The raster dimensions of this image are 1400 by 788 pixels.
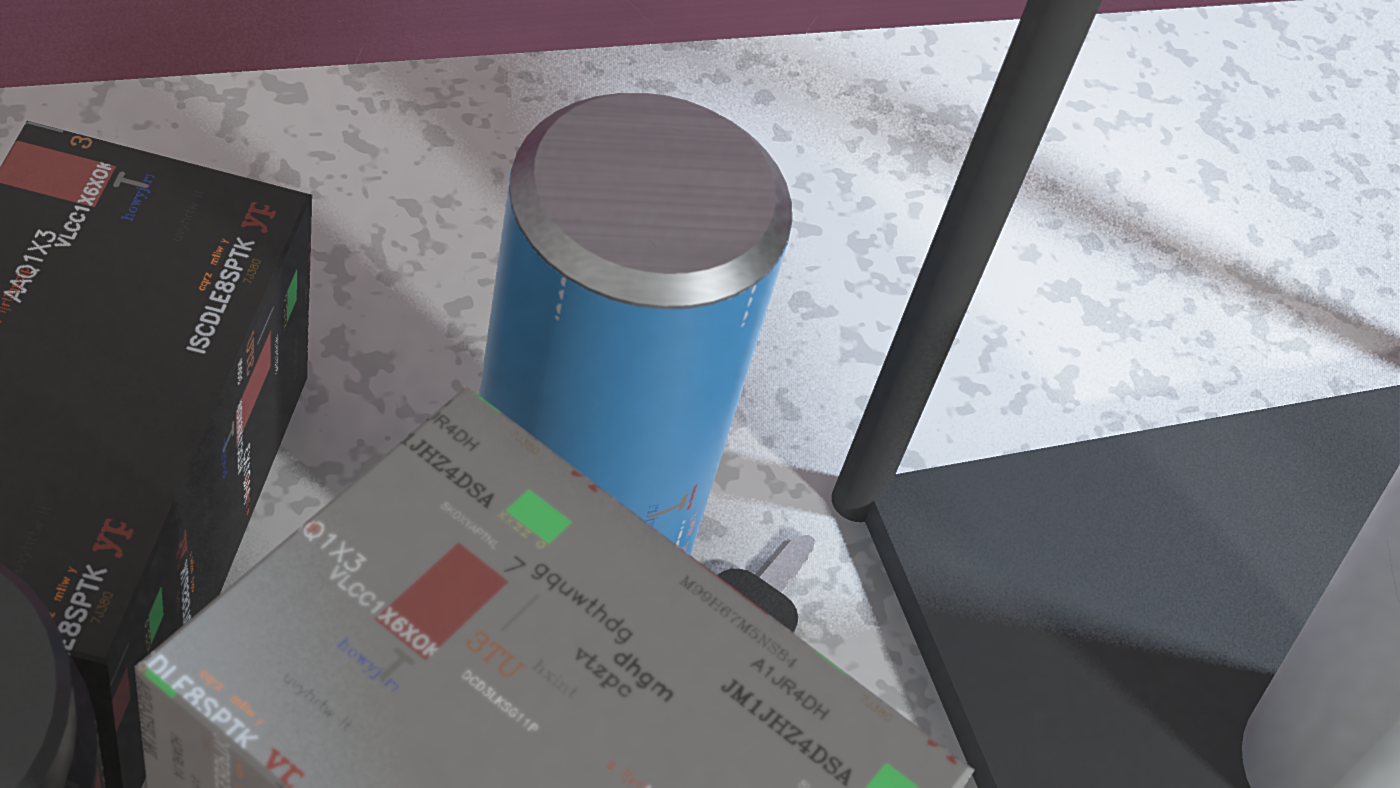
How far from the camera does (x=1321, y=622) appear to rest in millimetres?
420

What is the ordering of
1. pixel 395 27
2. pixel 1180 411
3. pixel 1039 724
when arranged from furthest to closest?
pixel 395 27, pixel 1180 411, pixel 1039 724

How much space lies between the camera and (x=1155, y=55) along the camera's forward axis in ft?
2.041

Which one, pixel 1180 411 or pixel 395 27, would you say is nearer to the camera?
pixel 1180 411

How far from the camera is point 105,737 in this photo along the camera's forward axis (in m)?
0.388

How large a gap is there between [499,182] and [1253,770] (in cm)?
24.6

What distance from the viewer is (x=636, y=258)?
357 mm

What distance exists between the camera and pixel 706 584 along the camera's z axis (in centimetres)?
28.2

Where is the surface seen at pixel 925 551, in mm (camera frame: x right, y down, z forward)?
(54, 38, 483)

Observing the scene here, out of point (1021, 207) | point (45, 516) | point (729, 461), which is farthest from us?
point (1021, 207)

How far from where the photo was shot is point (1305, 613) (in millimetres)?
491

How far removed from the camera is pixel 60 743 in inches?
11.49

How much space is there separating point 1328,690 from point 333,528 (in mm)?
233

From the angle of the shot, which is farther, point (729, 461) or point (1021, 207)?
point (1021, 207)

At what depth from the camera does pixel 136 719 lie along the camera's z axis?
40.0cm

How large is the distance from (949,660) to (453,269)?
0.164 metres

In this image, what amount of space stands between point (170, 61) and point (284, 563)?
1.467 feet

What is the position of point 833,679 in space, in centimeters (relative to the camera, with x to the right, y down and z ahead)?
(1.8, 3.9, 27.7)

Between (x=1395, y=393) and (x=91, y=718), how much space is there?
0.366 m

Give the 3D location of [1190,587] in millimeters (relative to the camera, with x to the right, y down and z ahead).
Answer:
(120, 47, 490)

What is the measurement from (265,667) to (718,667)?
61mm

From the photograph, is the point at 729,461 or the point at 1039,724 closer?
the point at 1039,724

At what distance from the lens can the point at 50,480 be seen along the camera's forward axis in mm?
385
